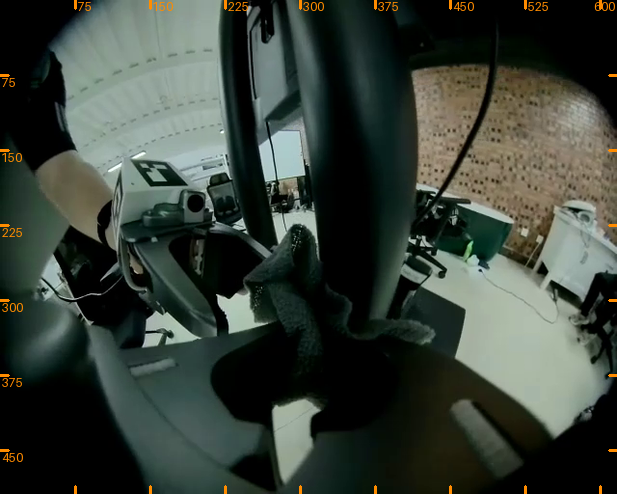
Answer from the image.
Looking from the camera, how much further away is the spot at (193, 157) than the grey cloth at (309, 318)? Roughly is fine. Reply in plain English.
Around 11 feet, I think.
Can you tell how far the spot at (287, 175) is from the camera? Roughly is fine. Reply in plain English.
Around 9 feet.
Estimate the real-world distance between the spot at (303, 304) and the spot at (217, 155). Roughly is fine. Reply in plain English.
Roughly 18 feet in a straight line.
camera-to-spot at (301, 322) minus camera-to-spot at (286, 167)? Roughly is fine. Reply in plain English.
My estimate is -8 feet.
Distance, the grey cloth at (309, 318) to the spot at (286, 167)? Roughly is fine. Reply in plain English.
Straight line: 10 feet.
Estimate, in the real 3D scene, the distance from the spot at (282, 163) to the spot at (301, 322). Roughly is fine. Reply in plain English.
Somewhere around 9 feet.
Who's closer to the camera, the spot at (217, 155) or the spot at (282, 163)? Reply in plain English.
That would be the spot at (282, 163).
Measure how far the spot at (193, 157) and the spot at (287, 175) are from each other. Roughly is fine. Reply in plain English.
12 feet or so.
